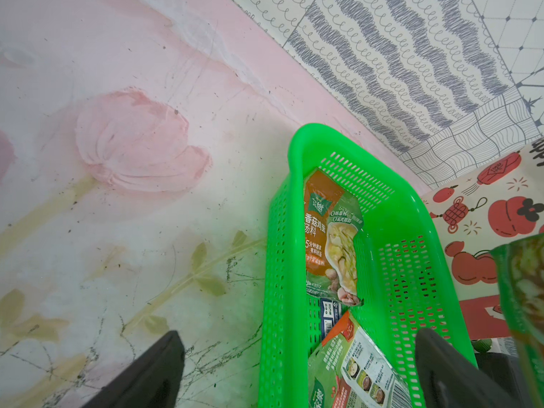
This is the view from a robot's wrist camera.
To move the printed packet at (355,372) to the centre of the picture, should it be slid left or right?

left

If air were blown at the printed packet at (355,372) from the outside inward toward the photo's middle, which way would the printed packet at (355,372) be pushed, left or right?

left

